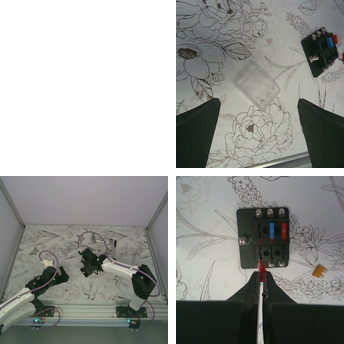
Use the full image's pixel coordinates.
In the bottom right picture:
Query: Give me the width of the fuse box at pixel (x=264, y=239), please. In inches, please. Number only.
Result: 3
